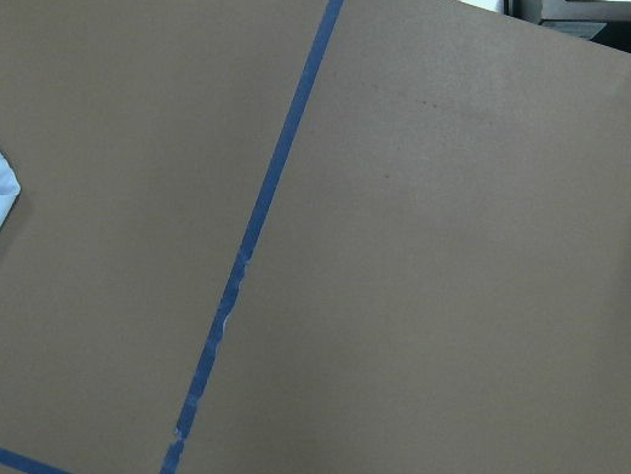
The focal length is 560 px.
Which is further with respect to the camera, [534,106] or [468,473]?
[534,106]

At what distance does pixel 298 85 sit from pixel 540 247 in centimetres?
20.4

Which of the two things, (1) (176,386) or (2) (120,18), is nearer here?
(1) (176,386)

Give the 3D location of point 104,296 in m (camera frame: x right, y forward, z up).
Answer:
(-0.146, 0.389, -0.041)

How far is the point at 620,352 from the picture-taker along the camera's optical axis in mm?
377

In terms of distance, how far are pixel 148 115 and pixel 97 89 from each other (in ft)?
0.138

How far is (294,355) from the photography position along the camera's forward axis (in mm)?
382

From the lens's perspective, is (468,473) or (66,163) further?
(66,163)

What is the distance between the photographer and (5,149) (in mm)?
402

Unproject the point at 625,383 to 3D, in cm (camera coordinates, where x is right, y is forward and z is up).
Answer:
(21.0, 37.5, -9.9)

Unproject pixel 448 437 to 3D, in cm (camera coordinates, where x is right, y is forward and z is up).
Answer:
(9.0, 37.4, -13.5)

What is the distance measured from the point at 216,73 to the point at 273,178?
8.7cm

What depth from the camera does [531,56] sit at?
15.70 inches

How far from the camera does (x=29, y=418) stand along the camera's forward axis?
38.2 centimetres

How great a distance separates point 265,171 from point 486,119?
160mm

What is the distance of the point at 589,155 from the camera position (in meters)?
0.391

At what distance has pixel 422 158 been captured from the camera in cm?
39.4

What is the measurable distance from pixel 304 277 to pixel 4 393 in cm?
22.0

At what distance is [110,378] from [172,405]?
0.152 ft

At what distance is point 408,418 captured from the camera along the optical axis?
0.376 meters

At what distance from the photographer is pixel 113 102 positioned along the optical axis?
403mm
